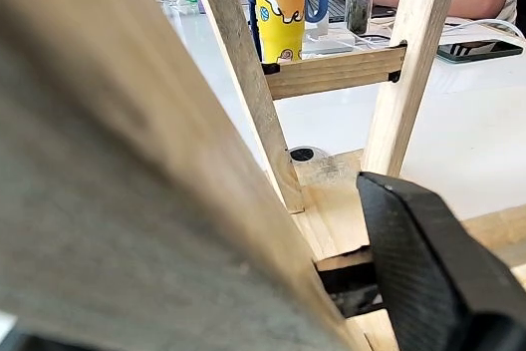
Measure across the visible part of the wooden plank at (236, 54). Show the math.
Actual span ≈ 1.9 cm
Edges: (224, 59), (254, 48)
Span in pixels = sqrt((254 - 224)^2 + (59 - 48)^2) = 32 px
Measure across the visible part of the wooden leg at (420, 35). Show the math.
Actual span ≈ 3.2 cm
Edges: (393, 29), (437, 39)
Span in pixels = sqrt((437 - 393)^2 + (39 - 29)^2) = 45 px
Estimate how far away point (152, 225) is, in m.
0.048
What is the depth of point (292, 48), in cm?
52.7
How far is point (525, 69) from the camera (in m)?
0.495
